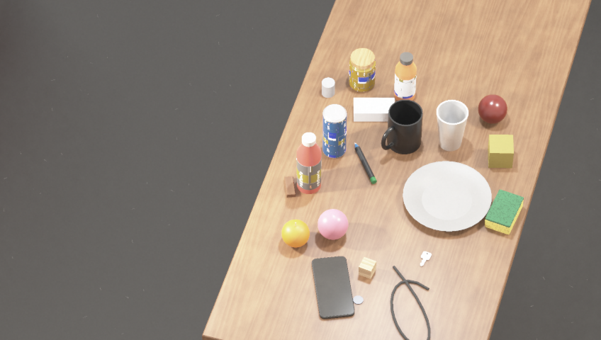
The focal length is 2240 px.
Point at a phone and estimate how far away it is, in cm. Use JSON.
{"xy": [333, 287], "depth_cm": 480.0}
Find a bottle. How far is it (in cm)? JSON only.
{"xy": [405, 77], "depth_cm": 506.2}
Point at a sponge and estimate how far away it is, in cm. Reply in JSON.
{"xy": [504, 212], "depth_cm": 489.5}
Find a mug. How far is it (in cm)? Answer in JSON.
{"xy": [403, 127], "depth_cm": 496.5}
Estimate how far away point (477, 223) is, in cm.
491.7
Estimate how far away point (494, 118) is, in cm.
505.2
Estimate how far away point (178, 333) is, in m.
5.863
